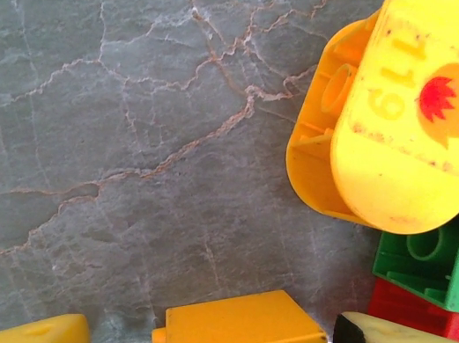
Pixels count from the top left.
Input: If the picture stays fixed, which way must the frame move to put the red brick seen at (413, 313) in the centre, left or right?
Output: Right.
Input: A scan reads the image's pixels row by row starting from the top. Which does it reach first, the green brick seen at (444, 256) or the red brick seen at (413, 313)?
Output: The green brick.
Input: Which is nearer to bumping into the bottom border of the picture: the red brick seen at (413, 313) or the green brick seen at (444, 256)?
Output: The red brick.
